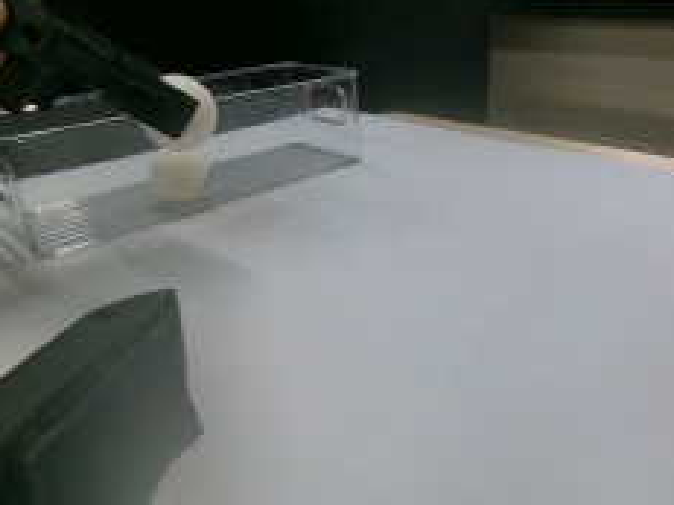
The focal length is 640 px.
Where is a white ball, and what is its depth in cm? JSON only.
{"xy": [179, 164], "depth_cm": 40.5}
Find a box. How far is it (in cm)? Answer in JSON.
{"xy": [62, 156], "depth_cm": 35.5}
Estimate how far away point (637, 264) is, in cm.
32.8
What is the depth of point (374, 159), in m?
0.528
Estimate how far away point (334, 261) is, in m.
0.353
